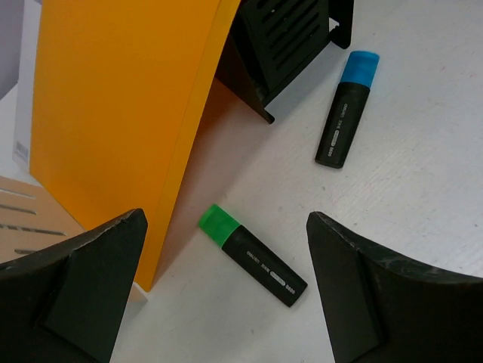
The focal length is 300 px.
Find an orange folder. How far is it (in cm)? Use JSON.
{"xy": [124, 68], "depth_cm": 22.2}
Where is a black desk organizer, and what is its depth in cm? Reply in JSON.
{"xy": [277, 35], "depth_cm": 21.9}
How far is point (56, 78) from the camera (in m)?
0.278
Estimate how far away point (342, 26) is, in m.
0.266
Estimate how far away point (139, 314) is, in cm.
27.5
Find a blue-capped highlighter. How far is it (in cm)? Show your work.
Pixel: (352, 91)
Endpoints: (328, 165), (366, 51)
Apparent span = sqrt((366 - 328)**2 + (165 - 51)**2) = 120 px
Actual span ~ 10.6 cm
Distance from the camera = focal length * actual span / apparent span = 300 * 10.6 / 120 = 26.5 cm
